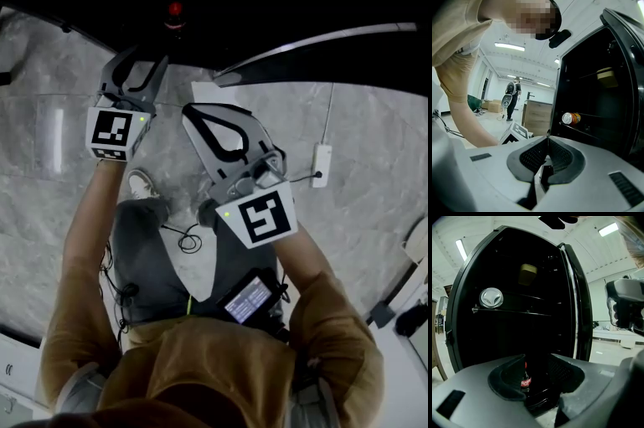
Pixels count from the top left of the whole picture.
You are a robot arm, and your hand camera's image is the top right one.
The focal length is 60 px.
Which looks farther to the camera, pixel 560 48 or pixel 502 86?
pixel 502 86

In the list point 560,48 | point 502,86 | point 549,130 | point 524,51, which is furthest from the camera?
point 502,86

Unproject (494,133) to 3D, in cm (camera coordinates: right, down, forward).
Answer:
(-98.0, 60.8, 125.8)

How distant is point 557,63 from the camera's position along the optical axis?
3085 millimetres

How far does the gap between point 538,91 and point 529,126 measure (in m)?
5.187

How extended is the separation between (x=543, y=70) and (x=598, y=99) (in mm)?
4724

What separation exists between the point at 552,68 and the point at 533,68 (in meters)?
1.396

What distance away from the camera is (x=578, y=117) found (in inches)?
11.73

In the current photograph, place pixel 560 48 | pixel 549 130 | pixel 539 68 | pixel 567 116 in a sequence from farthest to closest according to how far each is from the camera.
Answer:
pixel 539 68 > pixel 560 48 > pixel 549 130 > pixel 567 116

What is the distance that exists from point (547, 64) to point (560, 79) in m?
3.925

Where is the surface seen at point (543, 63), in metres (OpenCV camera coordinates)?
(0.283, -2.543, 3.403)

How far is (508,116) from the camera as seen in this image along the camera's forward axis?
2.520 m

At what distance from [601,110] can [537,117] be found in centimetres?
86.5

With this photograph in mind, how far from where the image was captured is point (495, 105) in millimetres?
3621

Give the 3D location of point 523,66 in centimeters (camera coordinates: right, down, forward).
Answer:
(-115.1, -283.1, 422.9)

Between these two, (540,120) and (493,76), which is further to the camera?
(493,76)

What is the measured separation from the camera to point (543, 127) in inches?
42.43

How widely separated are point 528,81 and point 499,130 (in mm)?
5212

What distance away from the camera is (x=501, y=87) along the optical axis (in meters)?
5.964

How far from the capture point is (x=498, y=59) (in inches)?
139.37

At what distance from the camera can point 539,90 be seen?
5.940 meters

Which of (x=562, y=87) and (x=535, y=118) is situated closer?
(x=562, y=87)

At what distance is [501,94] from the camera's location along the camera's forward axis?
6.000m
